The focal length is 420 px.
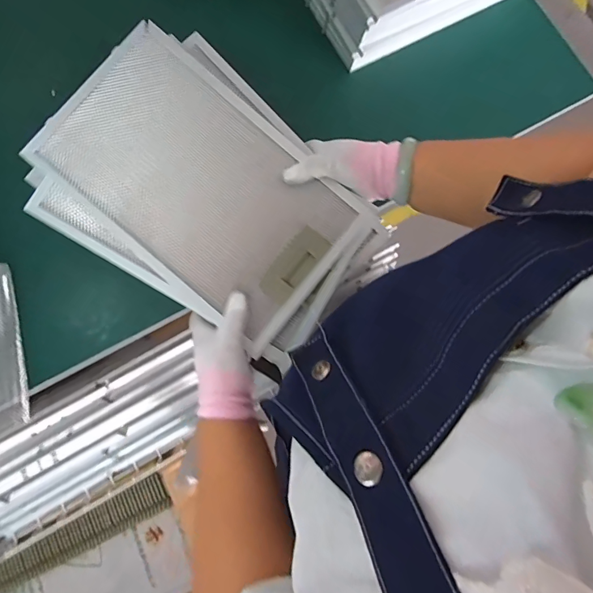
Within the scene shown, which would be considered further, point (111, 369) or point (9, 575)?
point (9, 575)

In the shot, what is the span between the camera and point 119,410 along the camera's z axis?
0.67m

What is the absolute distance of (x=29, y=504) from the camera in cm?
66.1

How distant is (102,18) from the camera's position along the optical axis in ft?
1.76

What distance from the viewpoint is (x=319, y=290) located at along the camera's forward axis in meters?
0.47

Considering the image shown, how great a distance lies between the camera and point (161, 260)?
0.43 metres

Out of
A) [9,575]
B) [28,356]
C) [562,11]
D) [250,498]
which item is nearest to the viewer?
[250,498]

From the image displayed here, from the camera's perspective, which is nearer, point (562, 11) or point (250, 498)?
point (250, 498)

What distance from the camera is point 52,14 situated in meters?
0.52

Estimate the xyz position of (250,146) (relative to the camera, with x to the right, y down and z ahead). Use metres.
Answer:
(-0.054, -0.172, 0.450)

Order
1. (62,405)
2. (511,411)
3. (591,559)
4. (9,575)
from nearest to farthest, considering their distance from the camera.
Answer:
(591,559) → (511,411) → (62,405) → (9,575)

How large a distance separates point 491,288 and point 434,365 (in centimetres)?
5.4

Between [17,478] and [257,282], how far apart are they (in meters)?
0.53

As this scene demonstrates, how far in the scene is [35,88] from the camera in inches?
20.89

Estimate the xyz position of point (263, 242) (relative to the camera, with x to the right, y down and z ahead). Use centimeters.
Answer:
(-4.0, -6.4, 45.8)

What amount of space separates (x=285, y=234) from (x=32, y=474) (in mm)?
560

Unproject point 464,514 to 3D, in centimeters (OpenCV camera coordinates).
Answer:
(6.4, 8.4, 18.7)

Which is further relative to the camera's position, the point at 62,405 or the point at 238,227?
the point at 62,405

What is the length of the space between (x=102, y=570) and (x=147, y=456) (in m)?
0.27

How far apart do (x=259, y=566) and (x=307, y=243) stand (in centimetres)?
29.1

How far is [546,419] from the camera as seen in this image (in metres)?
0.20

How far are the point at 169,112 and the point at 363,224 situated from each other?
252mm

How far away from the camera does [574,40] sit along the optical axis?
1502 millimetres
